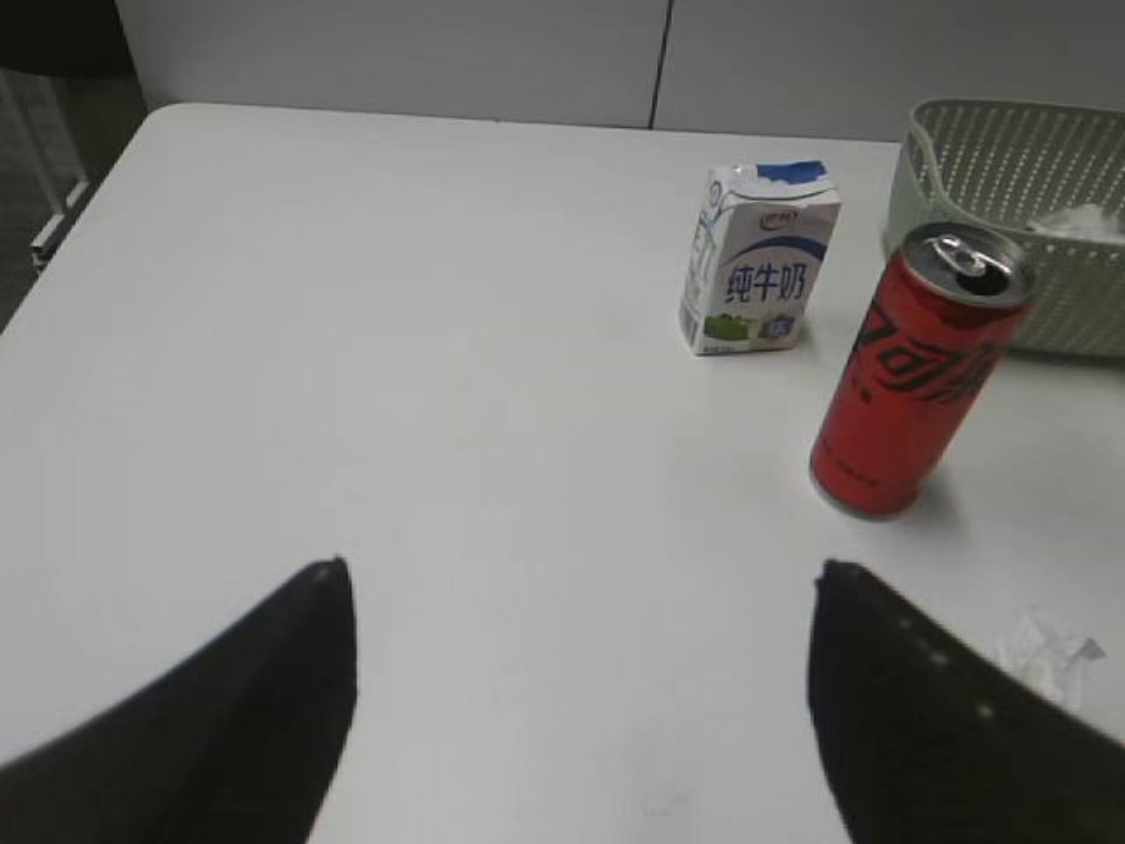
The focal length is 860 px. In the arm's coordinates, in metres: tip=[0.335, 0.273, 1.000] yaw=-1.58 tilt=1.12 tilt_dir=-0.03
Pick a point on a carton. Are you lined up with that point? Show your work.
Carton: pixel (762, 261)
Spot straight below the gripper: below the image
Gap right in the image ≈ 0.107 m
Gap up in the image ≈ 0.304 m
Image right, in the arm's axes = (cos(yaw), sin(yaw)) = (cos(-1.58), sin(-1.58)) = (-0.009, -1.000)
Image up, in the arm's axes = (-sin(yaw), cos(yaw)) = (1.000, -0.009)
Move = gap right × image right + gap up × image up = 0.107 × (-0.009, -1.000) + 0.304 × (1.000, -0.009) = (0.303, -0.110) m
Goal = tip + move = (0.335, 0.273) + (0.303, -0.110) = (0.638, 0.163) m
Length of the move = √(0.303² + (-0.110)²) = 0.322 m
Lined up (within 0.02 m)? 0.322 ≥ 0.02, so no
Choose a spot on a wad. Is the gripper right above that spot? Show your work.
Wad: pixel (1053, 647)
Spot straight below the gripper: below the image
Gap right in the image ≈ 0.197 m
Gap up in the image ≈ 0.103 m
Image right, in the arm's axes = (cos(yaw), sin(yaw)) = (cos(-1.58), sin(-1.58)) = (-0.009, -1.000)
Image up, in the arm's axes = (-sin(yaw), cos(yaw)) = (1.000, -0.009)
Move = gap right × image right + gap up × image up = 0.197 × (-0.009, -1.000) + 0.103 × (1.000, -0.009) = (0.101, -0.198) m
Goal = tip + move = (0.335, 0.273) + (0.101, -0.198) = (0.436, 0.075) m
Length of the move = √(0.101² + (-0.198)²) = 0.222 m
Lined up (within 0.02 m)? 0.222 ≥ 0.02, so no
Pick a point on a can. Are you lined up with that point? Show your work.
Can: pixel (911, 378)
Spot straight below the gripper: below the image
Gap right in the image ≈ 0.147 m
Gap up in the image ≈ 0.193 m
Image right, in the arm's axes = (cos(yaw), sin(yaw)) = (cos(-1.58), sin(-1.58)) = (-0.009, -1.000)
Image up, in the arm's axes = (-sin(yaw), cos(yaw)) = (1.000, -0.009)
Move = gap right × image right + gap up × image up = 0.147 × (-0.009, -1.000) + 0.193 × (1.000, -0.009) = (0.192, -0.149) m
Goal = tip + move = (0.335, 0.273) + (0.192, -0.149) = (0.527, 0.124) m
Length of the move = √(0.192² + (-0.149)²) = 0.243 m
Lined up (within 0.02 m)? 0.243 ≥ 0.02, so no
